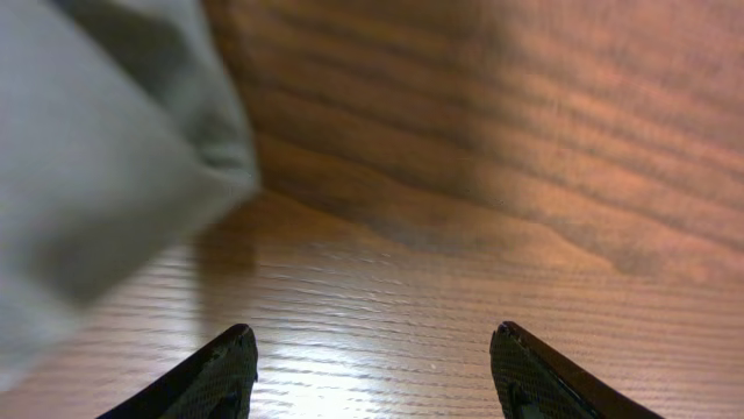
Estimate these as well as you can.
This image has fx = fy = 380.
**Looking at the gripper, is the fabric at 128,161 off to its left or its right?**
From what I can see, left.

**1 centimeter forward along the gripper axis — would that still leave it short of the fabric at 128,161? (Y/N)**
Y

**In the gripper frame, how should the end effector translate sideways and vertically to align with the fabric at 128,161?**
The gripper should go 6.7 cm left and 3.9 cm up.

